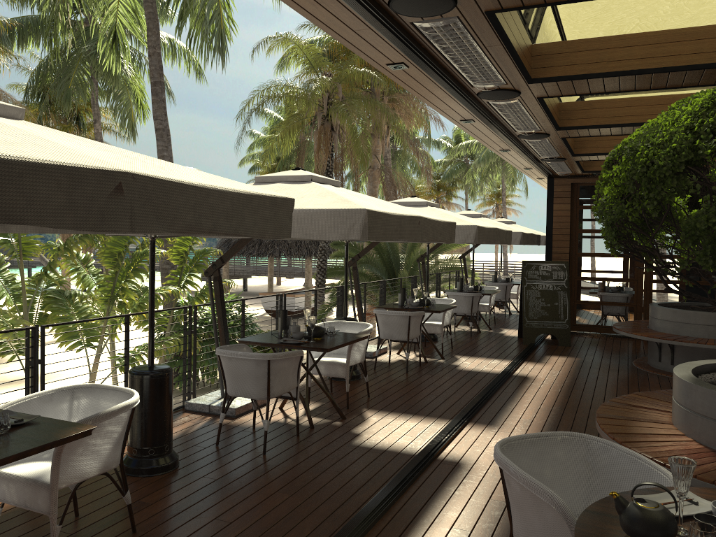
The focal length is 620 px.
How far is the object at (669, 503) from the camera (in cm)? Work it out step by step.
Endpoints: (634, 496), (711, 509)
Actual size ≈ 26.7 cm
Size in pixels = √((711 − 634)² + (509 − 496)²) = 78 px
Distance from the camera = focal length × actual size ÷ size in pixels = 620 × 26.7 ÷ 78 = 212.2 cm
